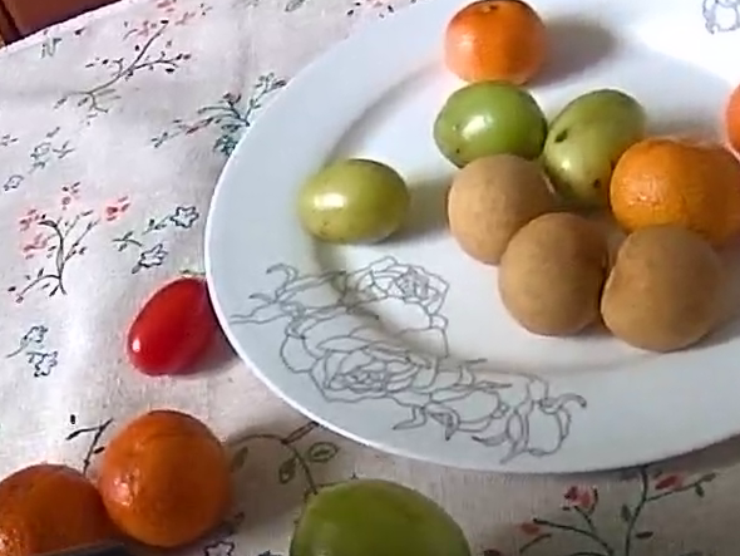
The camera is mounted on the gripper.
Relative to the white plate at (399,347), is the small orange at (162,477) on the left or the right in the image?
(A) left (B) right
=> A
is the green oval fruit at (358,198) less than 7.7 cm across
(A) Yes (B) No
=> A
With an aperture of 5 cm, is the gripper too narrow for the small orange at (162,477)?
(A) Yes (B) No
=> B
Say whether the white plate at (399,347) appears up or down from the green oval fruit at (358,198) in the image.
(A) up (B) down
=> B
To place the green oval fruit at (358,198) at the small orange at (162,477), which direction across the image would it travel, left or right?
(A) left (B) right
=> A
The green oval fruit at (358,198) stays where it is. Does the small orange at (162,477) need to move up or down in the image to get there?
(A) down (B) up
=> B
